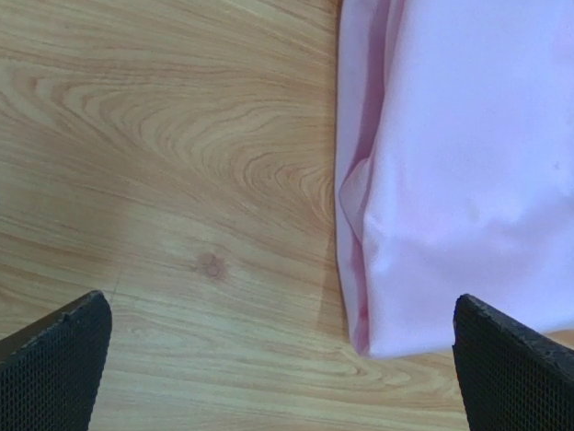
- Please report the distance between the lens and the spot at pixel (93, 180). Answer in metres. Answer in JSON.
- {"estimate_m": 0.250}
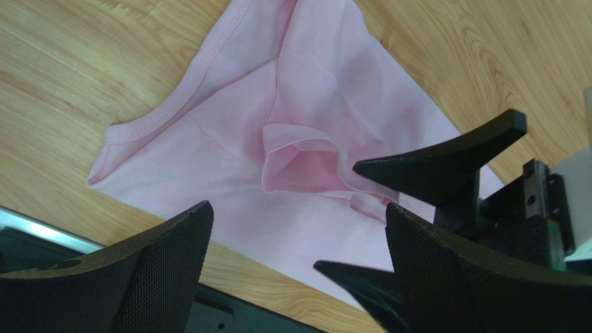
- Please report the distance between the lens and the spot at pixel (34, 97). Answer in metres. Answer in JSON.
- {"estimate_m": 0.203}
